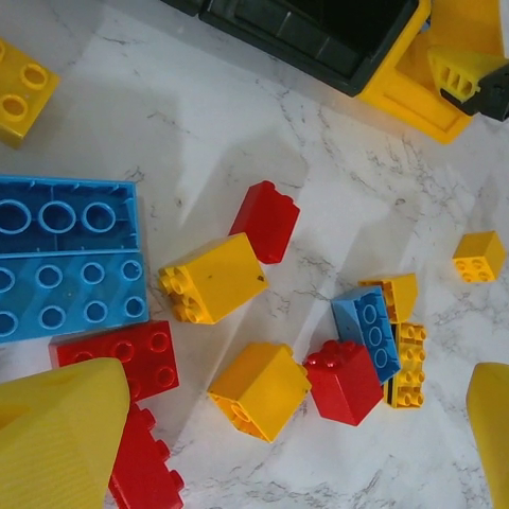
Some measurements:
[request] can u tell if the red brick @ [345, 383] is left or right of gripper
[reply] right
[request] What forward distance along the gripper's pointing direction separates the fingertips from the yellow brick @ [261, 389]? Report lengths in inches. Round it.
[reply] 3 inches
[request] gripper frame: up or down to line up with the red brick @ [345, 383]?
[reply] down
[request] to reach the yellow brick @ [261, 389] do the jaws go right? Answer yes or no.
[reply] no
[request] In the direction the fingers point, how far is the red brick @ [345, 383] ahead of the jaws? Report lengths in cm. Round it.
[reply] 11 centimetres
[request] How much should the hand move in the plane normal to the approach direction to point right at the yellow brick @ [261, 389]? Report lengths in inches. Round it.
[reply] left: 1 inch, down: 4 inches
